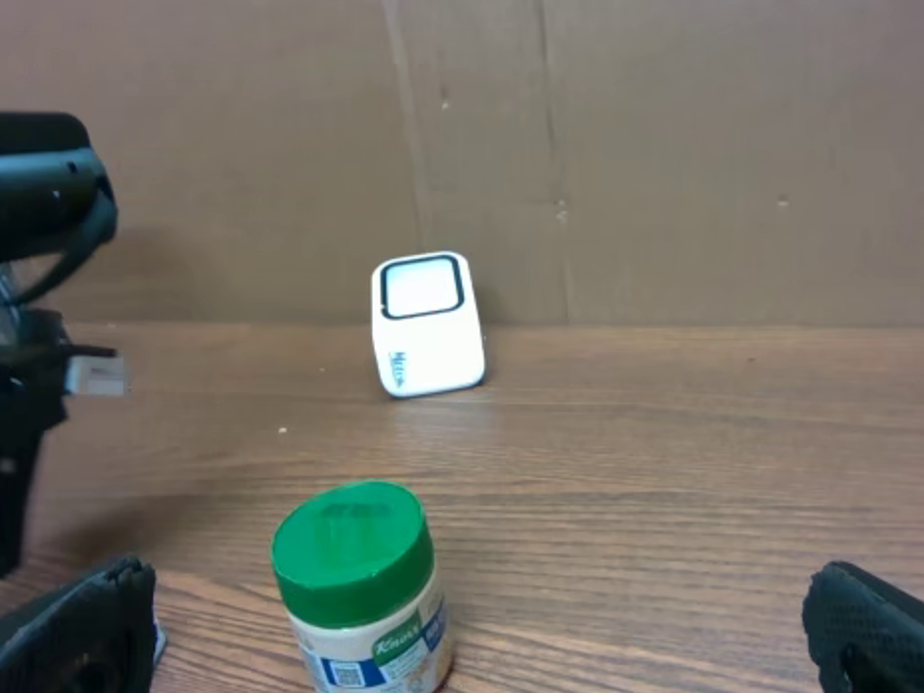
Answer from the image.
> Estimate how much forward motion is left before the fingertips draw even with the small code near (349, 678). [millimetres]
109 mm
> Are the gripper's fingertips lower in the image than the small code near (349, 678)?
no
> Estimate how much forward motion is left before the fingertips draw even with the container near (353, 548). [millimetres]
133 mm
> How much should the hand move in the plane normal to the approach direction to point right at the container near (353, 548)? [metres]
left: 0.060 m, then down: 0.109 m
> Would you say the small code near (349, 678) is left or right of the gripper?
left
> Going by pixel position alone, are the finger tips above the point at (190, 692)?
yes
